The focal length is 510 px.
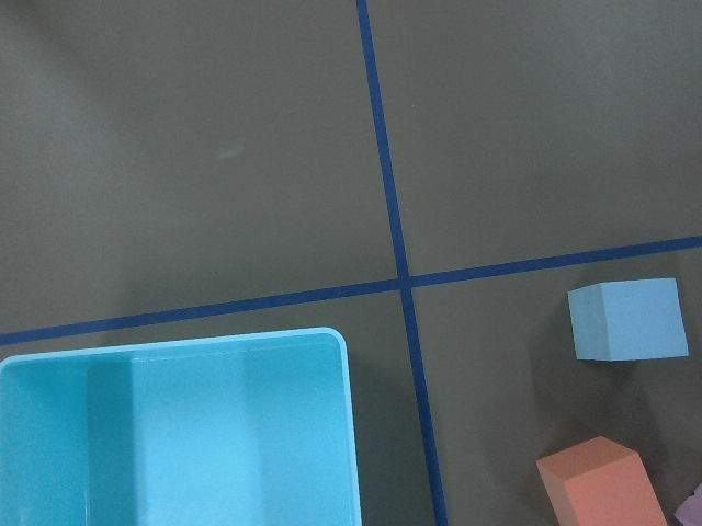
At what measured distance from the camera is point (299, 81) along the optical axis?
1.570ft

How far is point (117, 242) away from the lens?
1.515ft

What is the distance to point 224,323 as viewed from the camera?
1.480 ft

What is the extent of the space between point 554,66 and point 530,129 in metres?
0.07

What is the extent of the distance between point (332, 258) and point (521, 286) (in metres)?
0.17

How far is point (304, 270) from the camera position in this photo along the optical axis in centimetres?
45.6

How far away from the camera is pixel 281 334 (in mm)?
347

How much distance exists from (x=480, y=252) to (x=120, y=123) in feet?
1.16

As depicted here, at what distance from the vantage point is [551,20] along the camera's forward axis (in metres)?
0.48

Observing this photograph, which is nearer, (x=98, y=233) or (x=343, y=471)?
(x=343, y=471)

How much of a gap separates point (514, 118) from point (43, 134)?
1.445 feet

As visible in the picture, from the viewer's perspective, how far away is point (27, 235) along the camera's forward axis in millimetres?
464

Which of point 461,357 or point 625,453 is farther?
point 461,357

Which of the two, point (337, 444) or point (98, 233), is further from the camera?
point (98, 233)

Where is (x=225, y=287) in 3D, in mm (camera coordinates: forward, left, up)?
(455, 112, -20)

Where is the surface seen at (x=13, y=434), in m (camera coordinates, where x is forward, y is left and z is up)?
(0.351, 0.234, -0.117)

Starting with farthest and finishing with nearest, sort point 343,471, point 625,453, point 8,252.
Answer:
point 8,252
point 343,471
point 625,453

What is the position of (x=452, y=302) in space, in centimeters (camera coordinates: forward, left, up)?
(45.0, -9.0, -3.4)

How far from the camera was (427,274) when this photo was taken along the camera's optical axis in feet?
1.49

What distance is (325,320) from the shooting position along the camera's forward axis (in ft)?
1.48

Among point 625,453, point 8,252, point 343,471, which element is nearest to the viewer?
point 625,453

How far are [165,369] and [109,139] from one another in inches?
8.67

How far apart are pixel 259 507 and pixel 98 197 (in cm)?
31.1
